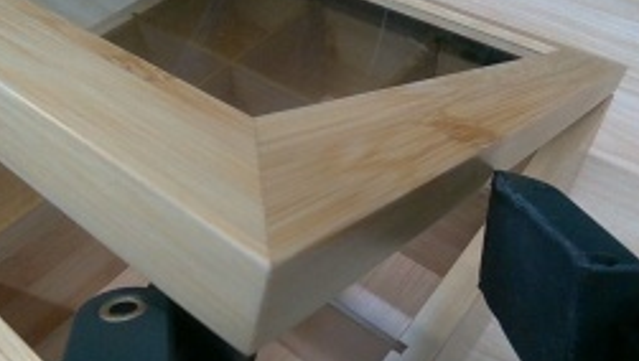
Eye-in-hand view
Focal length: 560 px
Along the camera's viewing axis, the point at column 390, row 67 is 28.4 cm out.
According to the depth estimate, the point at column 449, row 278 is 17.5 cm from the camera.
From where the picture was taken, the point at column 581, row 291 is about 7.0 cm away.
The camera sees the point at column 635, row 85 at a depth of 34.7 cm.
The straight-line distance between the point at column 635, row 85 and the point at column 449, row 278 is 25.1 cm.
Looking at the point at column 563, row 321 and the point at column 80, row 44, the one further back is the point at column 80, row 44.
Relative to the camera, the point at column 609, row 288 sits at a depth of 7.0 cm.
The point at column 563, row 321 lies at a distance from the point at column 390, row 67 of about 22.3 cm.
